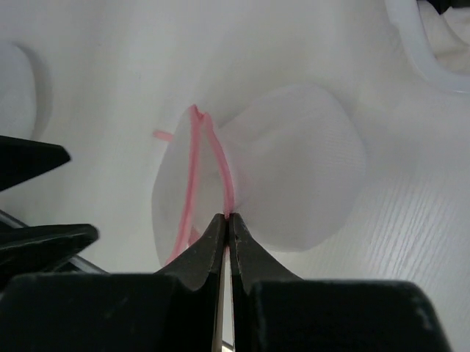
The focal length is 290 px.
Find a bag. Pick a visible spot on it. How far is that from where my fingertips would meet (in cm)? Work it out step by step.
Where the fingertips would meet: pixel (227, 217), depth ≈ 14.9 cm
Bag: pixel (283, 165), depth ≈ 30.2 cm
Ahead = object depth - fingertip depth = 30.2 - 14.9 = 15.3 cm
Right of the fingertips ≈ 5.4 cm
Down from the fingertips ≈ -3.4 cm
Straight-line distance = √(ahead² + right² + down²) = √(15.3² + 5.4² + (-3.4)²) = 16.6 cm
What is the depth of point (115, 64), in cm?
39.4
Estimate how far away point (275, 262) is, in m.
0.085
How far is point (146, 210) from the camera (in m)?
0.382
